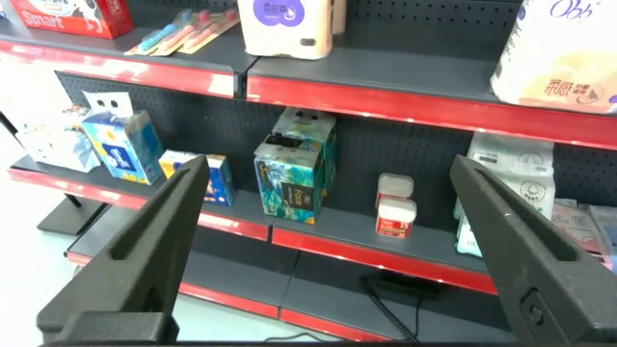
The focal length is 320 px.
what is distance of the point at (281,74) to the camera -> The camera is 49.4 centimeters from the point at (281,74).
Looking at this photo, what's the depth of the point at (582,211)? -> 74.6 centimeters, roughly.
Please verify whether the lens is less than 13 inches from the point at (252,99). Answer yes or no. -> No.
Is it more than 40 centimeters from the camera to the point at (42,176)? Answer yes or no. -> Yes.
